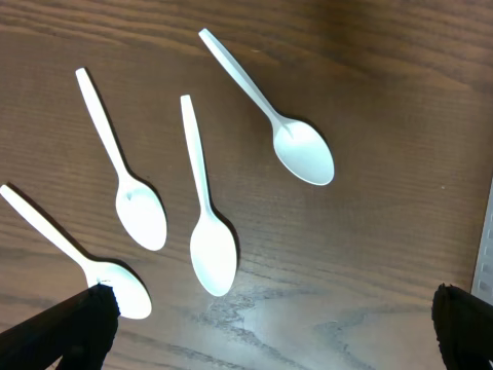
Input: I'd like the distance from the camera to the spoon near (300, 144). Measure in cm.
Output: 27.2
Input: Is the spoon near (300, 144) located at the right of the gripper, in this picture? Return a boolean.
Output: True
